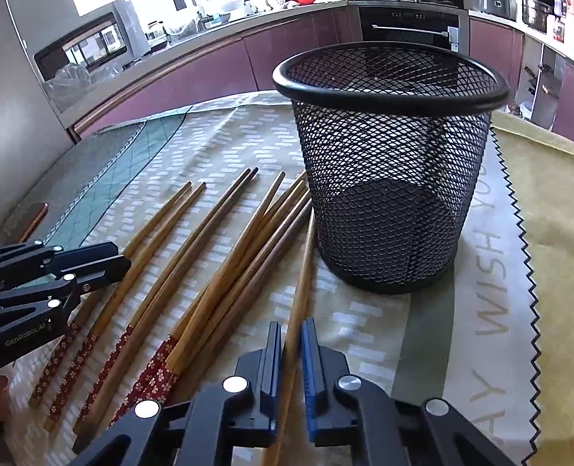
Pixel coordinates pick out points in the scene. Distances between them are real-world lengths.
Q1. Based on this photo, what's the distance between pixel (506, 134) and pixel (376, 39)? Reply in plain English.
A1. Just about 84.0in.

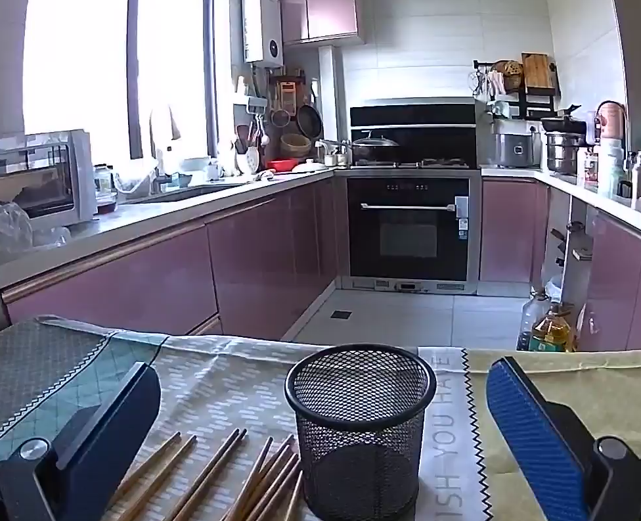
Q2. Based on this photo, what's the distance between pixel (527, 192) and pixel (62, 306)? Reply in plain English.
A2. Just about 89.8in.

